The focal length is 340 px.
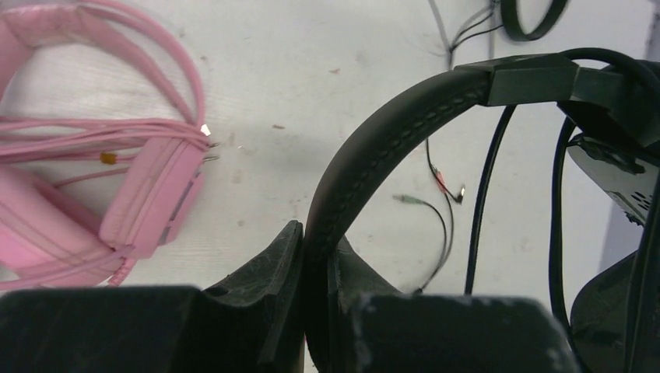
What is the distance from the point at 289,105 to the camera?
36.4 centimetres

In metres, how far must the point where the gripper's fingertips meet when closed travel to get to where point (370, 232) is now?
0.29

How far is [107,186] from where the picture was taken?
11.90 inches

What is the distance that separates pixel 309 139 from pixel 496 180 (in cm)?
31.8

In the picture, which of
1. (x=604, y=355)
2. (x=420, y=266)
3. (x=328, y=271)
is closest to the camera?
(x=328, y=271)

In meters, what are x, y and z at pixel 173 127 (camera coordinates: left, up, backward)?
(0.118, 0.048, -0.256)

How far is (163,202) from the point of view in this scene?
0.23 metres

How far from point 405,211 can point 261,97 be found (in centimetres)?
23.6

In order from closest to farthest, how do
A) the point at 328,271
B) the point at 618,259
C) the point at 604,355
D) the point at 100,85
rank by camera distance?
the point at 328,271, the point at 604,355, the point at 100,85, the point at 618,259

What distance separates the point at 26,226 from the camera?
0.663 feet

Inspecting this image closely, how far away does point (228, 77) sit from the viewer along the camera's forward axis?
33.3cm

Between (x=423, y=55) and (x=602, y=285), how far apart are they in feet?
1.12

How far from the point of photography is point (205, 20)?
1.040 feet

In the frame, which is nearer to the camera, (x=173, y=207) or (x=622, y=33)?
(x=173, y=207)

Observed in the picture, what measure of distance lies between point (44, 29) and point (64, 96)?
5.5cm

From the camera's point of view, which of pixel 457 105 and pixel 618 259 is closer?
pixel 457 105

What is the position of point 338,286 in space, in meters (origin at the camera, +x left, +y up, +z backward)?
(-0.003, -0.023, -0.079)

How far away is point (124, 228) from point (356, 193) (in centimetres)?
19.3

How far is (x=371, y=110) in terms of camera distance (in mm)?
408

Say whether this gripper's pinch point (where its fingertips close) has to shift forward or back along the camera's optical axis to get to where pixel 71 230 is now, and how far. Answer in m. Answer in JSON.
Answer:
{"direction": "forward", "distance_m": 0.064}

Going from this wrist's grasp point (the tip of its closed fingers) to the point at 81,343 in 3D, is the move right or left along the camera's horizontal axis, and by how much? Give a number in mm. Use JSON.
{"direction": "left", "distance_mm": 18}

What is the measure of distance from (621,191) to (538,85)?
0.07 metres

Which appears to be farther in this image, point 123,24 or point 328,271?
point 123,24

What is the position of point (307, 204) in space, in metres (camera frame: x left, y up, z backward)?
(0.024, -0.016, -0.389)

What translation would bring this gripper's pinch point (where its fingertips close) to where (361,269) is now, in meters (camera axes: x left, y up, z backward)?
(-0.014, -0.004, 0.058)

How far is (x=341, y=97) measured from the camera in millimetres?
388

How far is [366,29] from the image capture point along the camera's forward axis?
389 mm
